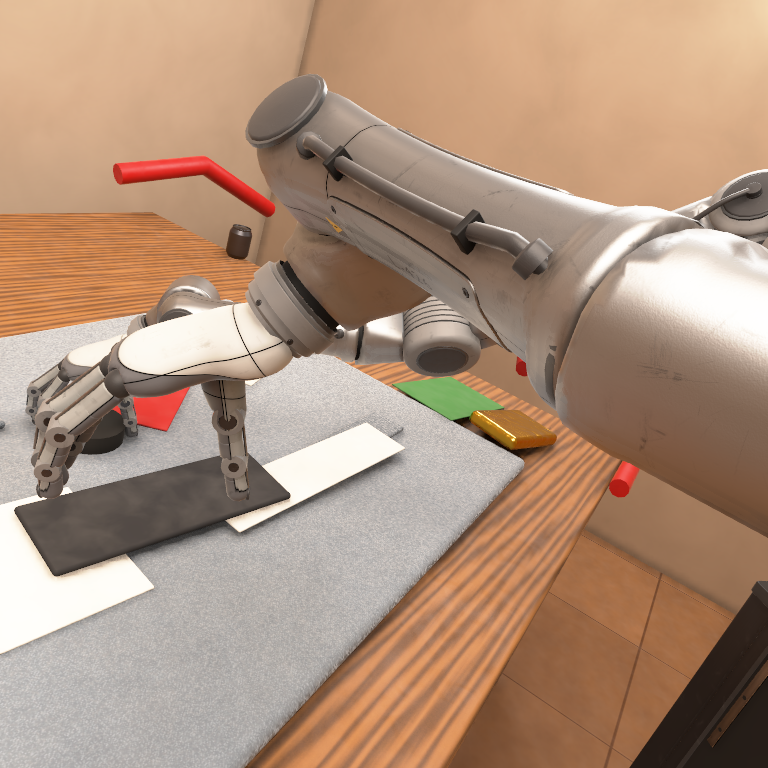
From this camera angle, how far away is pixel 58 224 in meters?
1.743

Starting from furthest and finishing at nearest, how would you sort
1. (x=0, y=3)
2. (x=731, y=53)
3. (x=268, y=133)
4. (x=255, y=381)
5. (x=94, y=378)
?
(x=731, y=53)
(x=0, y=3)
(x=255, y=381)
(x=94, y=378)
(x=268, y=133)

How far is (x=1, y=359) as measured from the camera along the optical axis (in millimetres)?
1041

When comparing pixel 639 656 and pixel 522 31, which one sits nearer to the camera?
pixel 639 656

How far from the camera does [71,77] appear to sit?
76.65 inches

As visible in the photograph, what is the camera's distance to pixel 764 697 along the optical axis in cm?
78.4

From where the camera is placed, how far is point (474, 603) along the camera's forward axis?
2.980ft

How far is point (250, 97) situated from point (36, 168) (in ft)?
3.054

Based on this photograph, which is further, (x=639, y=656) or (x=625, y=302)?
(x=639, y=656)

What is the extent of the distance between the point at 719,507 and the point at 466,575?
81.9 centimetres

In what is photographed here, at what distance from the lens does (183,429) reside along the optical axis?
40.16 inches

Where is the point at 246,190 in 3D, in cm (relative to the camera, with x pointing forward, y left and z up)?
(226.0, 47.3, 66.5)

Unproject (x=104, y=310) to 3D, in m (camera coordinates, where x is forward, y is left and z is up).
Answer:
(1.370, 0.583, 0.153)

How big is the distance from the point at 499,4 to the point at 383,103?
54.9 centimetres

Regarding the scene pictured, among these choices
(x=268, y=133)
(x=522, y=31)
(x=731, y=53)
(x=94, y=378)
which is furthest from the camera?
(x=522, y=31)

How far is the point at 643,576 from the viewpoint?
7.937 ft

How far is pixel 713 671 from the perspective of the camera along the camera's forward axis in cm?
85.5

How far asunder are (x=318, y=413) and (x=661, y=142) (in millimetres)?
1638

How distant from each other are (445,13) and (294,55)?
65.7 centimetres

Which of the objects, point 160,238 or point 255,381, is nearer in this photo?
point 255,381

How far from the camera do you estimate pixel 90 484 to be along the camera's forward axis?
33.32 inches

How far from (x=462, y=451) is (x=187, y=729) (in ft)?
2.422

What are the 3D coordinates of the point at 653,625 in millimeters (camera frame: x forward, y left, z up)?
(2178, -893, -801)
